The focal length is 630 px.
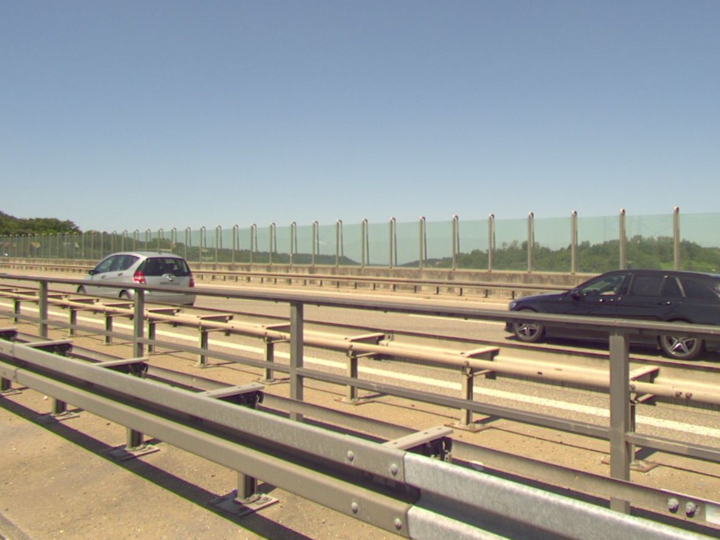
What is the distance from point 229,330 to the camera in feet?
24.0

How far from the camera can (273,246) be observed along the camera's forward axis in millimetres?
38600

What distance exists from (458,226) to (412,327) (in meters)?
14.5

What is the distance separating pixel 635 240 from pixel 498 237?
6099 millimetres

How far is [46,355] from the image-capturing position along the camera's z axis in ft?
28.5

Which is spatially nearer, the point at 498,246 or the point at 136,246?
the point at 498,246

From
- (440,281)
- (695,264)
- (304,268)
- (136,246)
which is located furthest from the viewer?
(136,246)

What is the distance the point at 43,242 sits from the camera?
2591 inches

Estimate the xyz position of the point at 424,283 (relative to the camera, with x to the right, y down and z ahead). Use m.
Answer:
(2.96, 0.58, 28.52)

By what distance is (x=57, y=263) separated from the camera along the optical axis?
6275cm

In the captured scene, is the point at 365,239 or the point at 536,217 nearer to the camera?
the point at 536,217

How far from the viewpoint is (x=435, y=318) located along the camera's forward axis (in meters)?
17.7

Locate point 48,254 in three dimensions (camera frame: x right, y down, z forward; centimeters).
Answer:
(-3047, -162, 6417)

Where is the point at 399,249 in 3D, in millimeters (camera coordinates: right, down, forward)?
(2020, -1045, 31648)

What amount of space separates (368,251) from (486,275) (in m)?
7.65

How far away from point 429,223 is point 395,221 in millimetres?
1986

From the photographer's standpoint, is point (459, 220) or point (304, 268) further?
point (304, 268)

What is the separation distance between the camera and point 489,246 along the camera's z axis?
2735cm

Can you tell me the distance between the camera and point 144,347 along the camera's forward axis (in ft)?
32.5

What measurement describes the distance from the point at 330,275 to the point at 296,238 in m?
3.93

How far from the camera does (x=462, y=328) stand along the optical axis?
48.6 ft

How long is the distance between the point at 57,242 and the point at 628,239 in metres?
55.8

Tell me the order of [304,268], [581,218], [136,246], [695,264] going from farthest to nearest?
[136,246] > [304,268] > [581,218] > [695,264]
